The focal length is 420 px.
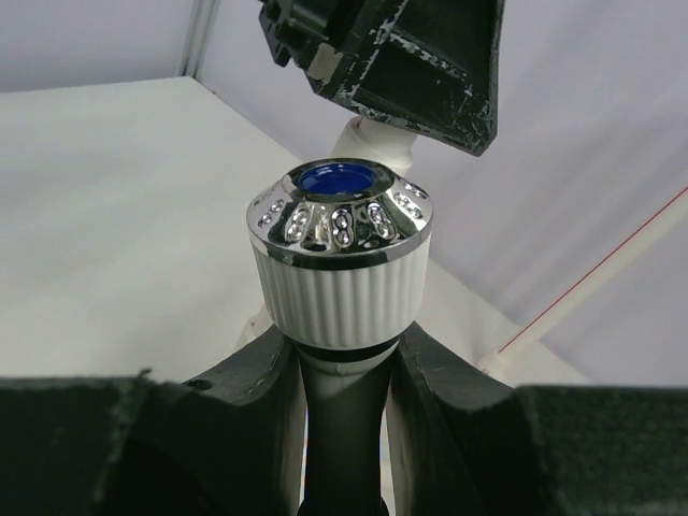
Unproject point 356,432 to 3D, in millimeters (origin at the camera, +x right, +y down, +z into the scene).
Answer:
(2, 46, 111)

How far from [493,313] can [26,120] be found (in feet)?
2.523

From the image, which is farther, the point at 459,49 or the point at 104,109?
the point at 104,109

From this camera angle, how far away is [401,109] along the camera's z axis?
5.93 inches

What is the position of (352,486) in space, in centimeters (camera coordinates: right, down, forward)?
(0.1, 6.2, 11.5)

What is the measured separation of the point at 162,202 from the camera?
1.846 feet

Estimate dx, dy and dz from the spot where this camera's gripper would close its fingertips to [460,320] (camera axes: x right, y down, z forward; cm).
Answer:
(18.3, 8.1, 53.5)

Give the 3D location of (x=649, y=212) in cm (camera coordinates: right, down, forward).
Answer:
(45.5, -7.4, 62.9)

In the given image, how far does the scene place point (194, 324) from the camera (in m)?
0.453

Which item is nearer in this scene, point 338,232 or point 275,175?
point 338,232

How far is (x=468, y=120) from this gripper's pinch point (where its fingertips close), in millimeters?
90

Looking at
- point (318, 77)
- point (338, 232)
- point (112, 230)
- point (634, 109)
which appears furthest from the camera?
point (634, 109)

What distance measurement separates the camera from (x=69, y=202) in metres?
0.493

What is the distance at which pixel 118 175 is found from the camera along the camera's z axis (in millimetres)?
562

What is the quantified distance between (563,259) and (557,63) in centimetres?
31.3

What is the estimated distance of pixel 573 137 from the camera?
24.94 inches

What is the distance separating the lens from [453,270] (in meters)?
0.821

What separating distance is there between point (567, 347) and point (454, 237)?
0.959ft

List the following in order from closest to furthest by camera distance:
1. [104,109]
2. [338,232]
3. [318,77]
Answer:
1. [338,232]
2. [318,77]
3. [104,109]

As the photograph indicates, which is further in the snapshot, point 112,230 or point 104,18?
point 104,18

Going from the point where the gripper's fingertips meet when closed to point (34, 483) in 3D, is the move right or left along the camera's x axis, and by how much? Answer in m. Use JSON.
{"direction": "left", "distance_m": 0.022}

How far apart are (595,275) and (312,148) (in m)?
0.567

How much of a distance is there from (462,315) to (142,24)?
743 millimetres

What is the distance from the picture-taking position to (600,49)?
0.574m

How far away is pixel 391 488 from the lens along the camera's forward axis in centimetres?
42.2

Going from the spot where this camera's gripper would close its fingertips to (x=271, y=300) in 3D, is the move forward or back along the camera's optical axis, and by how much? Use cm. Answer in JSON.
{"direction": "back", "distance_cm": 5.3}

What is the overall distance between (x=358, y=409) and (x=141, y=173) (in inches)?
22.87
